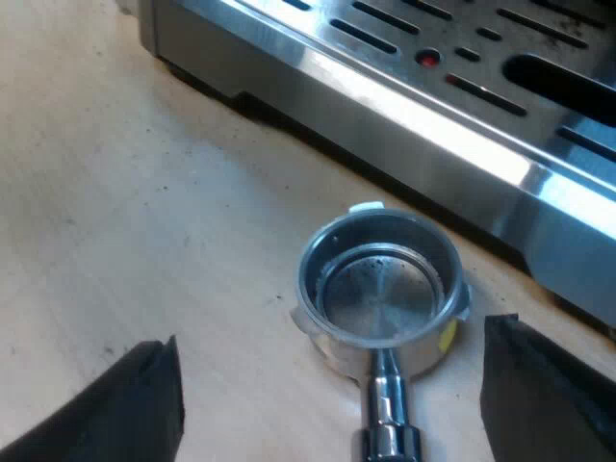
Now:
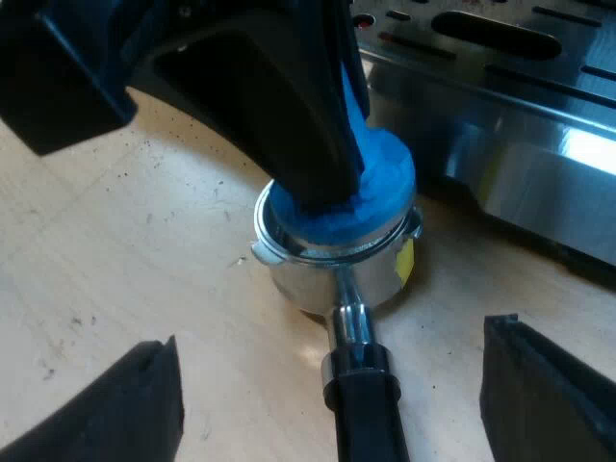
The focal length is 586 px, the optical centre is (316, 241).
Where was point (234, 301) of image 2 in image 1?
[267, 345]
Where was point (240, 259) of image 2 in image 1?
[276, 298]
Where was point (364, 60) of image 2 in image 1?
[423, 106]
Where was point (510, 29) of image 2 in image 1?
[586, 83]
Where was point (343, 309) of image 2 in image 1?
[378, 380]
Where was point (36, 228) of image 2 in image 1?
[72, 240]
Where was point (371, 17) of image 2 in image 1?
[437, 54]
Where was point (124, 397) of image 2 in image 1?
on the gripper
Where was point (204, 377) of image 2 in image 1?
[232, 427]
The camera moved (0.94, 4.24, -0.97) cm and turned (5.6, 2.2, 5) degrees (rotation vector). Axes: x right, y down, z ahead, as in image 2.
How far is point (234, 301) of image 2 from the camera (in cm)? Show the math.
Same point in image 1: (267, 345)
Lens distortion: small
Without the rotation = (267, 345) rotated by (-5.6, -2.2, -5) degrees = (255, 411)
Disparity in y = 411 - 301 = 110 px
Pixels from centre = 411 - 241 = 170 px
Depth = (focal length * move down - pixels from centre * move ahead) / disparity = (586 * 4.24 - 170 * (-0.97)) / 110 = (2484.64 - (-164.9)) / 110 = 2649.54 / 110 = 24.1 cm
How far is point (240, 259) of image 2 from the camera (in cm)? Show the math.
Same point in image 1: (276, 298)
Lens distortion: small
Without the rotation = (276, 298) rotated by (-5.6, -2.2, -5) degrees = (260, 361)
Disparity in y = 361 - 259 = 102 px
Pixels from centre = 361 - 241 = 120 px
Depth = (focal length * move down - pixels from centre * move ahead) / disparity = (586 * 4.24 - 120 * (-0.97)) / 102 = (2484.64 - (-116.4)) / 102 = 2601.04 / 102 = 25.5 cm
